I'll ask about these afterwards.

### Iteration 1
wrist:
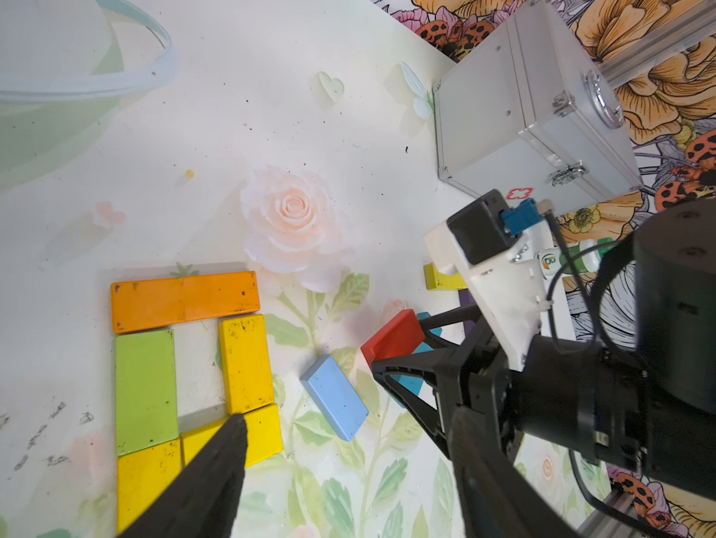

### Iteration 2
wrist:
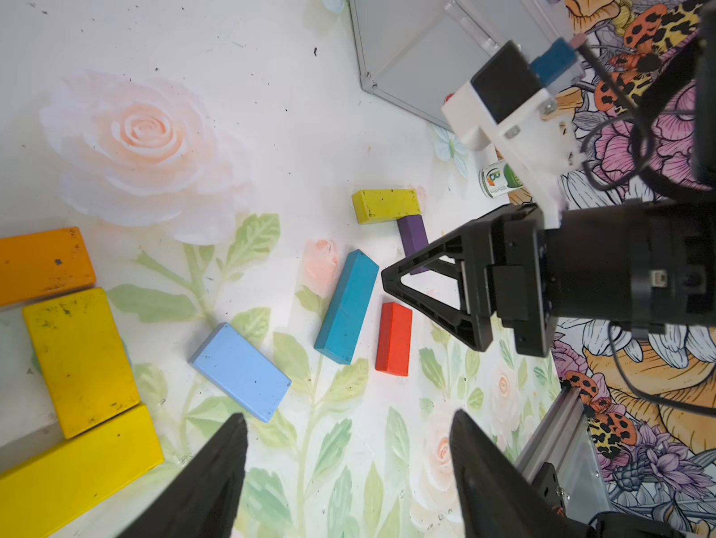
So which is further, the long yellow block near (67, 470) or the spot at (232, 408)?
The spot at (232, 408).
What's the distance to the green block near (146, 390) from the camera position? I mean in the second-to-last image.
175mm.
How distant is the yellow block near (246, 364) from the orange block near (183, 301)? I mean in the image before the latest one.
57mm.
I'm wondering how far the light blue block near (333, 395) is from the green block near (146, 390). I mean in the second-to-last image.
127mm.
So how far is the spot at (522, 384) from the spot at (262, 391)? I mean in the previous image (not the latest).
170mm.
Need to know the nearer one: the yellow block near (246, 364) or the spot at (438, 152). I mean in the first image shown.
The yellow block near (246, 364).
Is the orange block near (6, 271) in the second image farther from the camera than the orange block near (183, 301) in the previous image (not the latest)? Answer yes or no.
No.
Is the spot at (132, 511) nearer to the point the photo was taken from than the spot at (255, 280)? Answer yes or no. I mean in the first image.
Yes.
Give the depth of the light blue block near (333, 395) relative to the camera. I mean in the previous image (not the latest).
243mm.
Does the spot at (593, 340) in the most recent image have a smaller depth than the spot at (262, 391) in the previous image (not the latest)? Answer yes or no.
No.
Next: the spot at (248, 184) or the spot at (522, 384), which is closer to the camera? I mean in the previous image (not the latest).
The spot at (522, 384).
